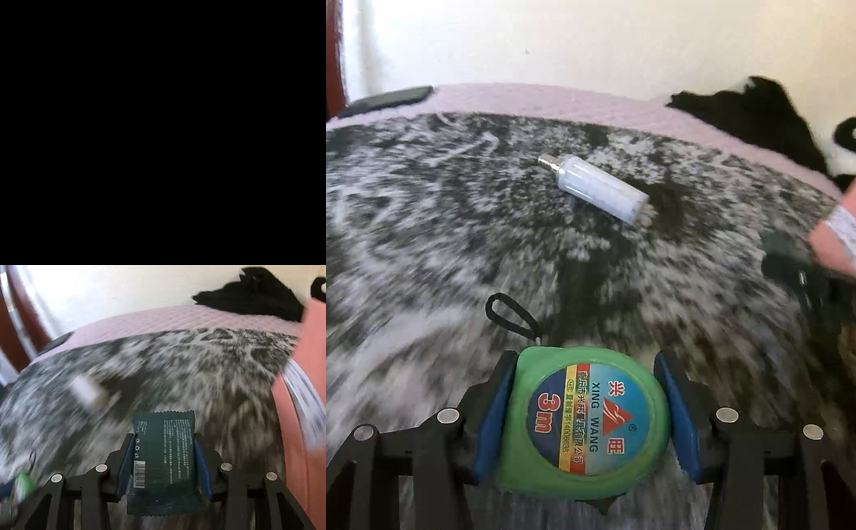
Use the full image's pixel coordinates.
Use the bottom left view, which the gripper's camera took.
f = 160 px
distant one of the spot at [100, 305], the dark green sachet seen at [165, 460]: The spot at [100, 305].
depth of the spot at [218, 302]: 14 inches.
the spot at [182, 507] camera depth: 3 inches.
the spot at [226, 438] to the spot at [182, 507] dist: 4 inches.
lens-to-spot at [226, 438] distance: 6 inches.
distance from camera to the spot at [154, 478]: 3 inches.
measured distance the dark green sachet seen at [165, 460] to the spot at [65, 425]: 7 inches.
